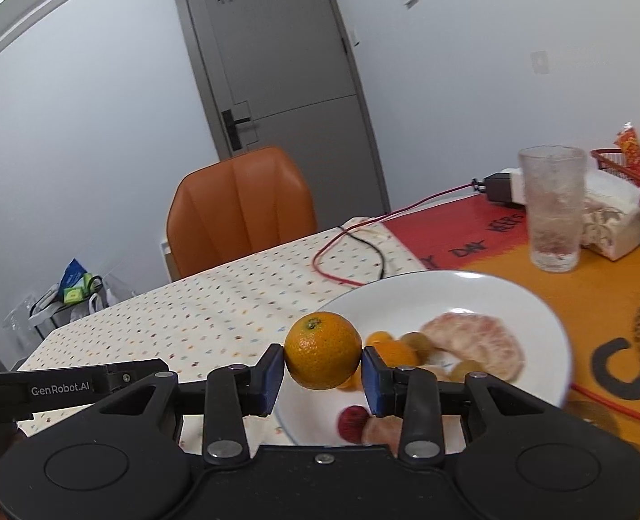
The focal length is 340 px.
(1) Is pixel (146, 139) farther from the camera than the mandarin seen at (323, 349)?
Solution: Yes
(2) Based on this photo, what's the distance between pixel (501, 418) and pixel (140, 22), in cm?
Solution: 226.4
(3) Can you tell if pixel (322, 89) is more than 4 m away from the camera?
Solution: No
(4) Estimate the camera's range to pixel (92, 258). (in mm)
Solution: 1835
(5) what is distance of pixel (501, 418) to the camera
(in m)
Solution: 0.061
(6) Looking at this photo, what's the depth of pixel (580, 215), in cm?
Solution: 26.9
